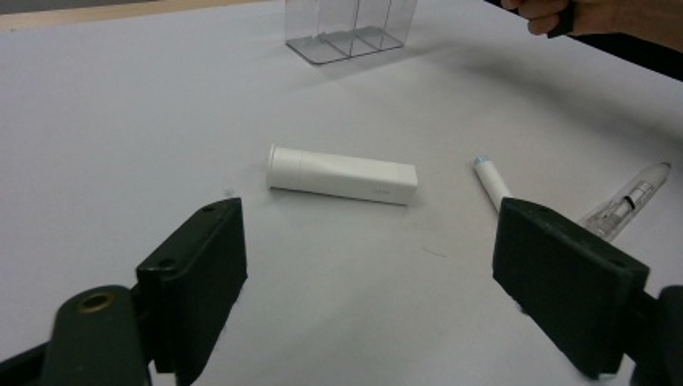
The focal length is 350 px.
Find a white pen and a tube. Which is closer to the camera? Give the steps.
White pen: pixel (493, 180), depth ≈ 23.2 cm
Tube: pixel (343, 176), depth ≈ 20.3 cm
Comparison: 20.3 < 23.2
Closer to the camera: tube
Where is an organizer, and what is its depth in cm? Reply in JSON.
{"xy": [350, 26], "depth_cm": 32.6}
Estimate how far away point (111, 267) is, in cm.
16.4
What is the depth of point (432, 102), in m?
0.32
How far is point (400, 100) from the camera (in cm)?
31.0
